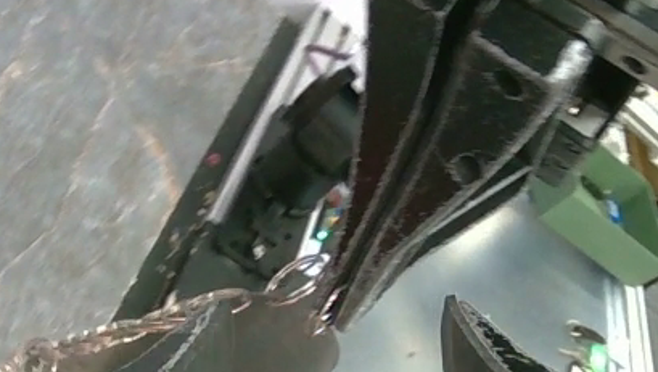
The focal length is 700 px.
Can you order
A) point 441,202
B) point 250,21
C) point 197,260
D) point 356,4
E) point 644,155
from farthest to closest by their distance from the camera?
1. point 644,155
2. point 356,4
3. point 250,21
4. point 197,260
5. point 441,202

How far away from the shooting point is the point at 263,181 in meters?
0.601

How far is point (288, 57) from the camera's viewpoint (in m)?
0.757

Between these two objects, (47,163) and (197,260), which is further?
(197,260)

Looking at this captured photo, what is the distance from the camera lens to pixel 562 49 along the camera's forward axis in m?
0.138

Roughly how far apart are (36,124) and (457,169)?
42.4cm

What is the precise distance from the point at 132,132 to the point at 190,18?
0.568 feet

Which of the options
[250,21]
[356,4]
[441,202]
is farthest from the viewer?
[356,4]

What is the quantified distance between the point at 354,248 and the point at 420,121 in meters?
0.048

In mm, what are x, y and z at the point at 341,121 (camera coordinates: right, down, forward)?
(10, -47, 522)

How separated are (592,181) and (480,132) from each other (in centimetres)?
94.4

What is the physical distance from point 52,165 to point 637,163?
1.220m

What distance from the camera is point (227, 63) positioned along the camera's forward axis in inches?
27.07

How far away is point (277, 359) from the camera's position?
0.212m

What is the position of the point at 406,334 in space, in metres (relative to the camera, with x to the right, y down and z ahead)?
(0.071, 0.136, 0.630)

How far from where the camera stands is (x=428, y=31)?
0.150 metres

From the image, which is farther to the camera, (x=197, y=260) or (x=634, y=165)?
(x=634, y=165)

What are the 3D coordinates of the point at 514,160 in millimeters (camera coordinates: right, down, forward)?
(53, -7, 199)

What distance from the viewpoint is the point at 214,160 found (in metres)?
0.607

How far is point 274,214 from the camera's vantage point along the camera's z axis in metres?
0.602

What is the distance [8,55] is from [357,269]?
0.432 meters

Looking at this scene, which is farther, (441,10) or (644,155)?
(644,155)

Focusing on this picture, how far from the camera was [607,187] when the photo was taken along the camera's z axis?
1.035 meters
